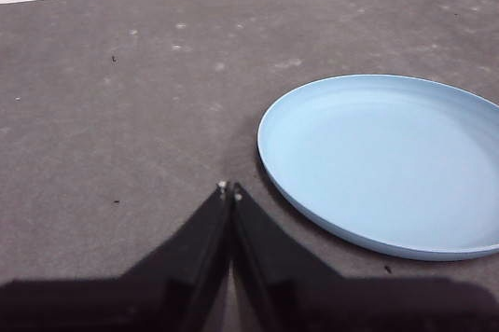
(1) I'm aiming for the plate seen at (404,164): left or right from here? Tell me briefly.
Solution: Should be right.
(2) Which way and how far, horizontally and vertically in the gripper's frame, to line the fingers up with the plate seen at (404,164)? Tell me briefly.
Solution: It's 128 millimetres right and 76 millimetres down.
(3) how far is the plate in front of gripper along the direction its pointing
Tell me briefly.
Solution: That'd be 176 millimetres.
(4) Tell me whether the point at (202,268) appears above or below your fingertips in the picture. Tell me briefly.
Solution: In the picture, the point at (202,268) is below the fingertips.
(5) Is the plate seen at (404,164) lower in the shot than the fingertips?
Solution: No.
